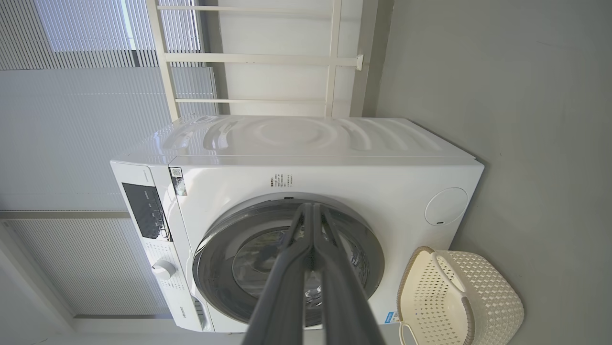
The depth of point (528,212) is 42.8 cm.
The segment joining point (83,214) and the white railing at (258,59) has a length of 154.9 cm.
Relative to the camera, point (81,36) sits at a depth of 107.6 cm.
From the viewpoint of this photo, point (71,325) is 188.1 cm away.
